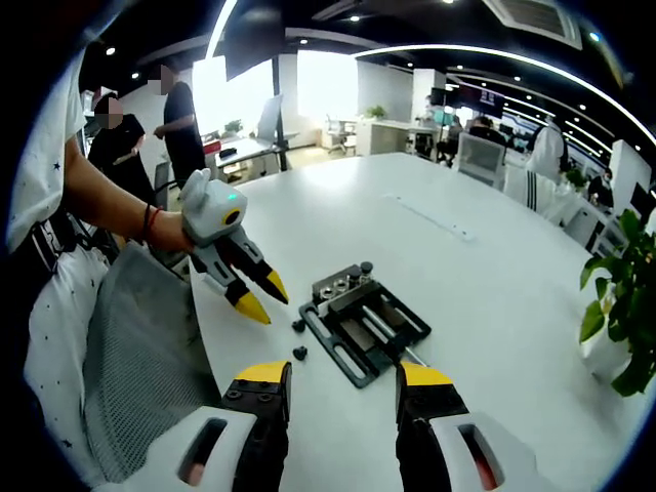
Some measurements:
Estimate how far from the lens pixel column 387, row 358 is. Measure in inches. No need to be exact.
Depth: 10 in.
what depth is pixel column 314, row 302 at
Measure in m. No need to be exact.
0.32 m, roughly.
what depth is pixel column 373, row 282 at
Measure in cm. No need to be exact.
About 31 cm.
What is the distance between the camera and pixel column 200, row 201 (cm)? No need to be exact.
About 20 cm from the camera.
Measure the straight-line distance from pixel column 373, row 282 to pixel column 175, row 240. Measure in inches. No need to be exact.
~11 in
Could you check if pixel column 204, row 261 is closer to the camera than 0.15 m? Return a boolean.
false
